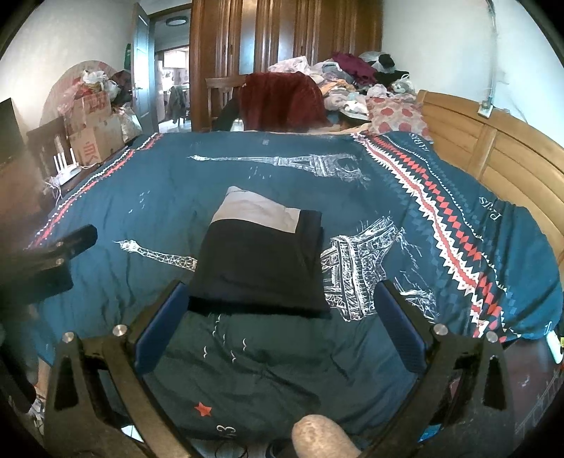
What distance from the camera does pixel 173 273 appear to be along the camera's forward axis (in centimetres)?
39.8

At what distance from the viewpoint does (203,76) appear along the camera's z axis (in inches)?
65.26

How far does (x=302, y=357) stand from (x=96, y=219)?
69.1 centimetres

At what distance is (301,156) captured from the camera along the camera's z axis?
2.886 feet

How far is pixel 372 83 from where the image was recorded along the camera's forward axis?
132.4cm

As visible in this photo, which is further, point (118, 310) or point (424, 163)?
point (424, 163)

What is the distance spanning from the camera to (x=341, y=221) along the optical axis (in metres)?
0.545

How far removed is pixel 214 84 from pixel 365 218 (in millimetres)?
1988

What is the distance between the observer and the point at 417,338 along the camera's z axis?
0.063 metres

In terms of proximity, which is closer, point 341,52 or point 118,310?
point 118,310

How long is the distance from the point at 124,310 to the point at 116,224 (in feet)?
1.020

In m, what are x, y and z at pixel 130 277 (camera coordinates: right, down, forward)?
(-0.309, 0.103, 0.374)

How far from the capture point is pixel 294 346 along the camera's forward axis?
29.6cm

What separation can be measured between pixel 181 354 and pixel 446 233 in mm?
647

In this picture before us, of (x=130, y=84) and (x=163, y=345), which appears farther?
(x=130, y=84)

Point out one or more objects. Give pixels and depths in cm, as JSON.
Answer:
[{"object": "wardrobe", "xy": [282, 53], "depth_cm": 152.7}, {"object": "blue bedspread", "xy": [352, 352], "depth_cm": 27.9}]

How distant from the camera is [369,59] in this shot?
1.387 metres

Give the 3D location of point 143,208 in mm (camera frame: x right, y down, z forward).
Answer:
(-404, -60, 565)
